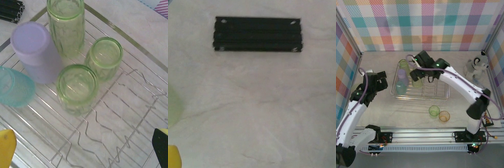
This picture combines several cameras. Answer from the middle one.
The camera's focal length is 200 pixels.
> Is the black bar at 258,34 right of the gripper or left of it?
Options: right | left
left
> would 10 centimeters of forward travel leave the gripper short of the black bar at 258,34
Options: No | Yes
Yes
